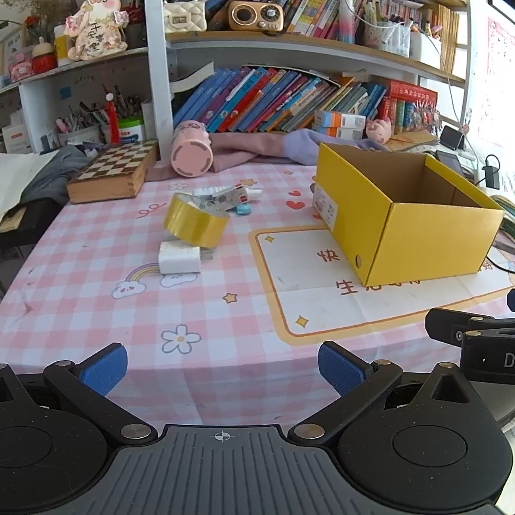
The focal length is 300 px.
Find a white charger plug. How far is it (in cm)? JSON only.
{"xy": [180, 258], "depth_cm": 34.9}
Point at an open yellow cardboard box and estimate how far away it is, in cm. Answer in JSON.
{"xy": [405, 222], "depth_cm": 26.7}
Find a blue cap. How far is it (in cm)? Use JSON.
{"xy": [243, 208], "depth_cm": 46.2}
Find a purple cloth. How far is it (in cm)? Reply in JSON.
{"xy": [262, 145], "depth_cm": 63.3}
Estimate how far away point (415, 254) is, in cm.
29.7
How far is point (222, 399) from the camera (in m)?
0.285
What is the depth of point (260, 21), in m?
0.504
